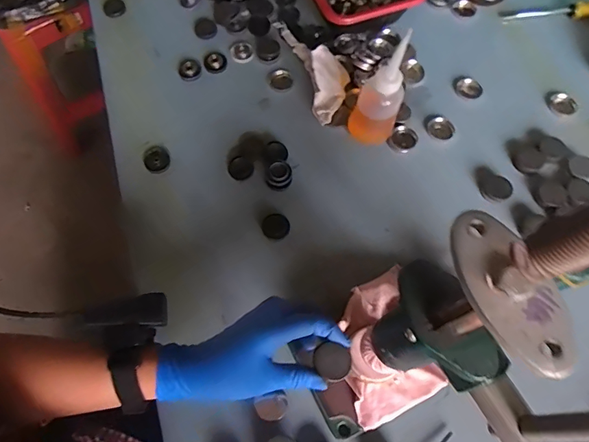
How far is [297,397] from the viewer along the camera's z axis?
42.6 centimetres

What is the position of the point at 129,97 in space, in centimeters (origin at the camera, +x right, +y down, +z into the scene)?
(-22.9, -17.1, 57.0)

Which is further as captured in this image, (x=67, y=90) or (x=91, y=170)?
(x=67, y=90)

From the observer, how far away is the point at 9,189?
1.31 meters

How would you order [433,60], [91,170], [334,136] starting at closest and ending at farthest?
1. [334,136]
2. [433,60]
3. [91,170]

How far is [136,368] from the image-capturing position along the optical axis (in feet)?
1.15

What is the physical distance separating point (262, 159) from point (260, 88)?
11.6 centimetres

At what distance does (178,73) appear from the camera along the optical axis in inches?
23.17

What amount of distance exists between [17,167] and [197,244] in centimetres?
112.3

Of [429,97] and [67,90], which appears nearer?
[429,97]

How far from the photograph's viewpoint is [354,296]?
0.45 m

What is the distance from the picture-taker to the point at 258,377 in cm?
36.5

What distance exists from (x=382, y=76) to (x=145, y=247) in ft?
1.14

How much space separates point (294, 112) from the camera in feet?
1.87

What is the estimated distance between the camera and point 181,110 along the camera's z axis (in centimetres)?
57.0

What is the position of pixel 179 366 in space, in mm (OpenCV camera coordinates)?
(-99, 126, 358)

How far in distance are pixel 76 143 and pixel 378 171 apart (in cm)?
103.4

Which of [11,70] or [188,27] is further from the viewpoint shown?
[11,70]

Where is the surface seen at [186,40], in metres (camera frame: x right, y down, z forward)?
(-0.160, -0.267, 0.617)

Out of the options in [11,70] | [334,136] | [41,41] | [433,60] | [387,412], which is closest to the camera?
[387,412]

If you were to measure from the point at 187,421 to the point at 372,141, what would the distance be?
39.7 centimetres

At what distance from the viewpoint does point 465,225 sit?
0.20 m

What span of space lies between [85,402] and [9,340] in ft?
0.28
